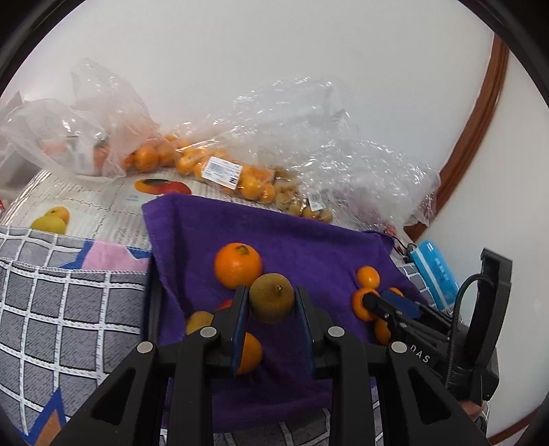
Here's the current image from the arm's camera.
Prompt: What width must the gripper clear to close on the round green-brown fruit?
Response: 1.0 inches

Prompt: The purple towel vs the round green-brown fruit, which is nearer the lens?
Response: the round green-brown fruit

